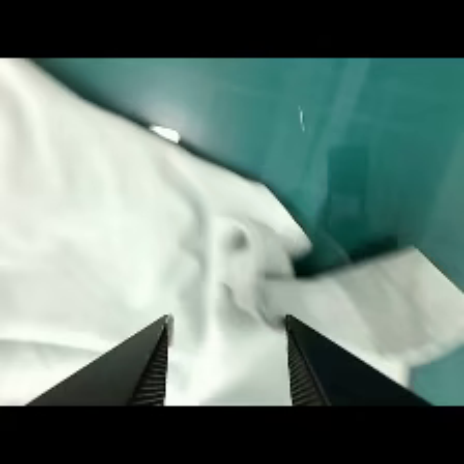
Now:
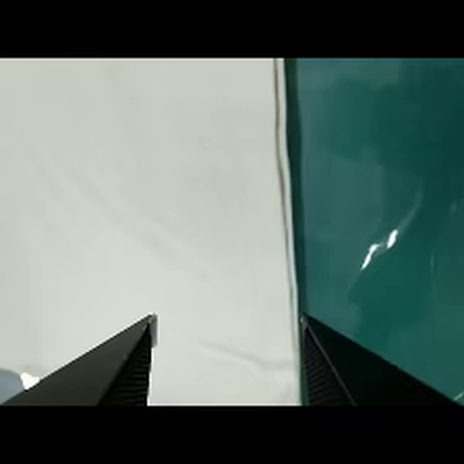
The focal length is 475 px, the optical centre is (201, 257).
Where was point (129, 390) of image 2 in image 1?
on the gripper
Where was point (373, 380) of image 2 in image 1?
on the gripper
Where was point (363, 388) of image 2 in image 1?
on the gripper
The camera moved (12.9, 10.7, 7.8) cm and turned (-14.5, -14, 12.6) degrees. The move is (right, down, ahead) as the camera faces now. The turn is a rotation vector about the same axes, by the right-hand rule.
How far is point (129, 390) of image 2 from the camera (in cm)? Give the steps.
Match in image 1: it moves with the camera, so can't triangulate
Depth by eye ≈ 13.6 cm
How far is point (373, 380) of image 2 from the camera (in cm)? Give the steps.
Match in image 1: it moves with the camera, so can't triangulate
Depth by eye ≈ 12.0 cm
